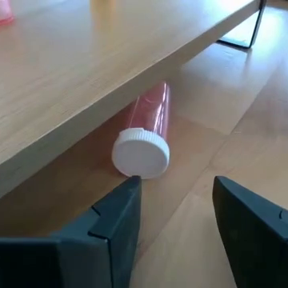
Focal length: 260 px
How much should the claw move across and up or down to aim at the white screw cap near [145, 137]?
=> 1.4 cm left, 1.7 cm up.
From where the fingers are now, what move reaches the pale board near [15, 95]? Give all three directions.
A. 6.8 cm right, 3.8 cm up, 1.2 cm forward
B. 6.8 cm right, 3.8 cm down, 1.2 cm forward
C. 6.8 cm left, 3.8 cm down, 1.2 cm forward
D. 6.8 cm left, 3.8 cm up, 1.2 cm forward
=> D
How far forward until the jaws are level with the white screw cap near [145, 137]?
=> 2.1 cm.
